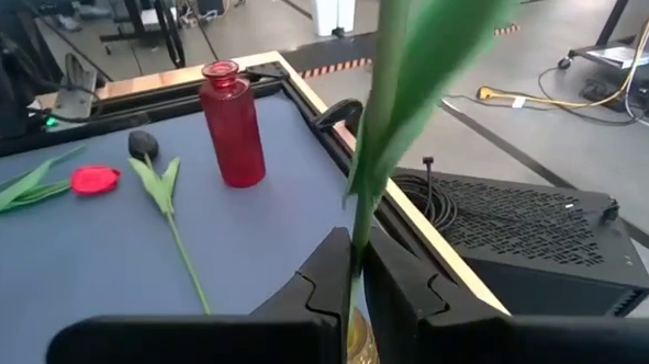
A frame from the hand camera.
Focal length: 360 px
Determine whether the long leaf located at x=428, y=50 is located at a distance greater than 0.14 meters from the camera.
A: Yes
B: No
B
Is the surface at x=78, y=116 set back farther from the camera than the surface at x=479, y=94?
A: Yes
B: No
B
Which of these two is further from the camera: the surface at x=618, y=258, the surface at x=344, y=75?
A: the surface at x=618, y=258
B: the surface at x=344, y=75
B
